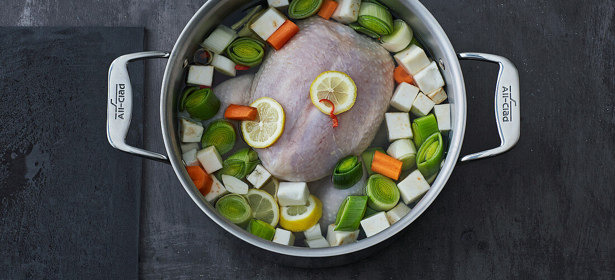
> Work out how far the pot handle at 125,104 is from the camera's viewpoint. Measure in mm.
515 mm
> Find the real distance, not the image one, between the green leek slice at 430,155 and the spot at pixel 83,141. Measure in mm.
371 mm
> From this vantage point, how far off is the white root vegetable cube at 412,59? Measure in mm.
575 mm
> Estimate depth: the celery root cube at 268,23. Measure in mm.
575 mm
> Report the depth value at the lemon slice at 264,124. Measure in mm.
554 mm
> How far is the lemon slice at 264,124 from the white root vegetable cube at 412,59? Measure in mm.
163 mm
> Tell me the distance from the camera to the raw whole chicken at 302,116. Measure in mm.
547 mm
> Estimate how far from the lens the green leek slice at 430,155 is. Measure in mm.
569 mm
